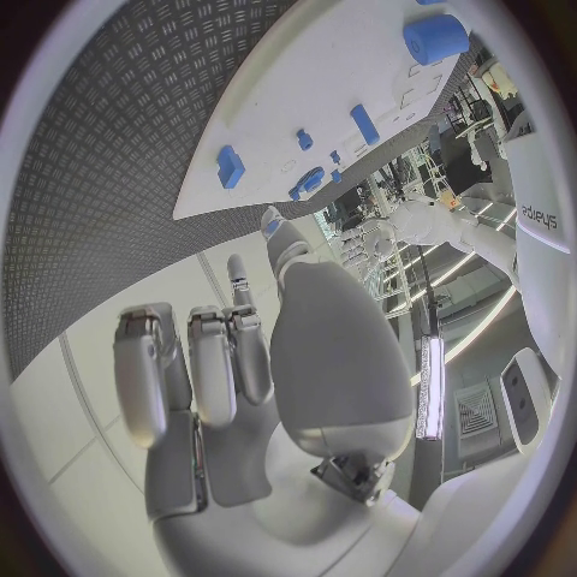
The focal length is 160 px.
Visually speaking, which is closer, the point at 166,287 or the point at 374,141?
the point at 374,141

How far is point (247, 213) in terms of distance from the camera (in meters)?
0.290

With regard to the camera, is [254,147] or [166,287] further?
[166,287]

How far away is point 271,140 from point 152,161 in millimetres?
106

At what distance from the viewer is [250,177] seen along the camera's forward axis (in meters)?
0.180

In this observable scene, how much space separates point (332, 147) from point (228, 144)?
0.177m

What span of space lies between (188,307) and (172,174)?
2.401 ft

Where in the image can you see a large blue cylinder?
[435, 40]

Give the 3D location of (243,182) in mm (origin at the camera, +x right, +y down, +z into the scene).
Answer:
(-49, -104, 180)

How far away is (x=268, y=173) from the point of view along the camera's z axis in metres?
0.195

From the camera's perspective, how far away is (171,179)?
0.113 meters

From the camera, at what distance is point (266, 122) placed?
4.20 inches

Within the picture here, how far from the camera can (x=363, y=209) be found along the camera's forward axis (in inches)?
68.71

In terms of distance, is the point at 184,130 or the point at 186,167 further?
the point at 186,167

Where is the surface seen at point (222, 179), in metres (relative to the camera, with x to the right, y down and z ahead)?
(-0.051, -0.073, 0.120)

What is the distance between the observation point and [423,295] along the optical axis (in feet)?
7.934

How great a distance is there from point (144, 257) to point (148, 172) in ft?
0.438

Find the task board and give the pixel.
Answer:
[313,97]

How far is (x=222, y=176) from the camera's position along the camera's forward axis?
0.118m
